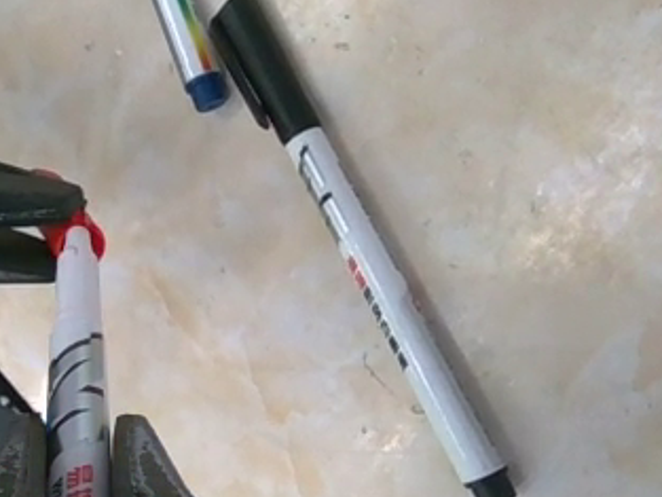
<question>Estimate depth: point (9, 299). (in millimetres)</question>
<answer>292 mm.</answer>
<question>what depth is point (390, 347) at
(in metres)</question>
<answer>0.238 m.</answer>
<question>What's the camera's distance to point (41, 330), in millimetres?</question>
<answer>288 mm.</answer>
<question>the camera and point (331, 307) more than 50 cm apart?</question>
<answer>No.</answer>
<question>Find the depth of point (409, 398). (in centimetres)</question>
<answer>23.8 cm.</answer>
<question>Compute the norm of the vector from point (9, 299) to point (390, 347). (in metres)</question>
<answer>0.132 m.</answer>
